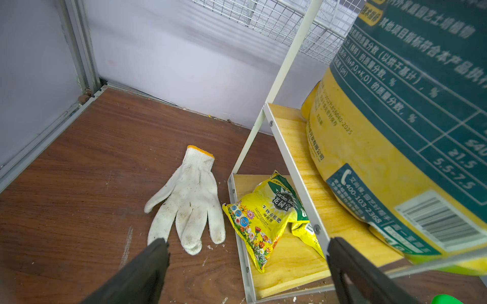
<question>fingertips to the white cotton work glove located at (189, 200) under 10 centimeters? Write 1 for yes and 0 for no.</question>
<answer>0</answer>
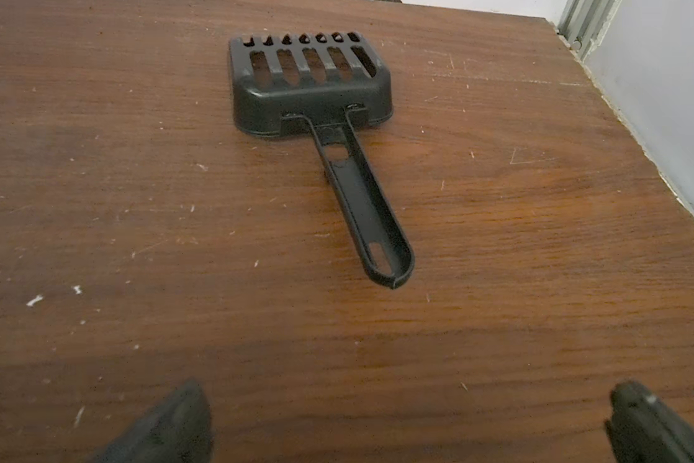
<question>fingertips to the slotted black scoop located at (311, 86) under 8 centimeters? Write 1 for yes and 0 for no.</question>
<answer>0</answer>
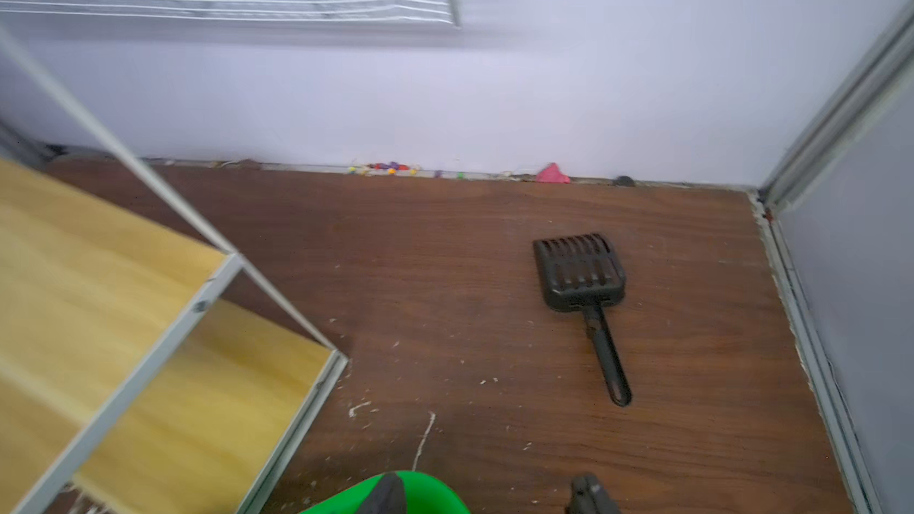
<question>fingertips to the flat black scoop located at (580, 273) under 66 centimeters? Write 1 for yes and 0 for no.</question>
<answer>1</answer>
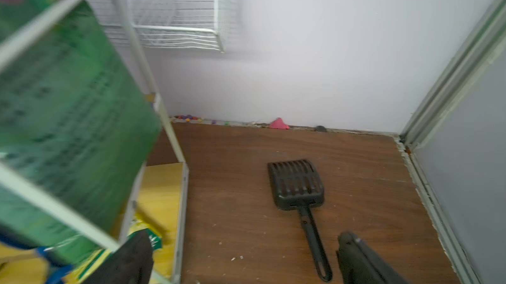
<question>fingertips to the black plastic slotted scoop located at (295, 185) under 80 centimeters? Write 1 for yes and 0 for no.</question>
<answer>1</answer>
